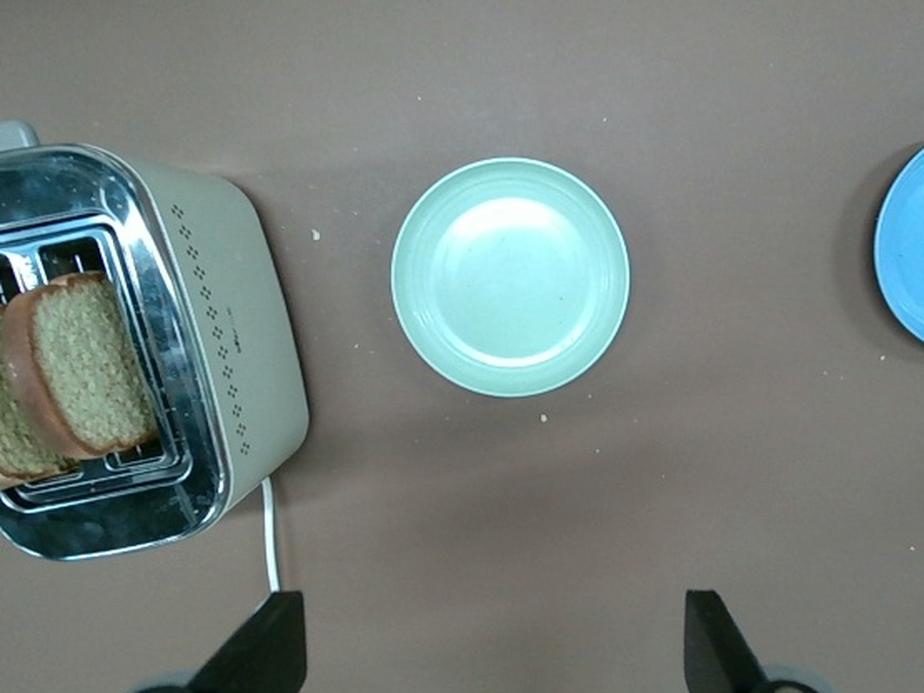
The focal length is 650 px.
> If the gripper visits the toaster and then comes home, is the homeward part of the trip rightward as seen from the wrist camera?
Yes.
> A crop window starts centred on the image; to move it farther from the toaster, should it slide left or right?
Right.
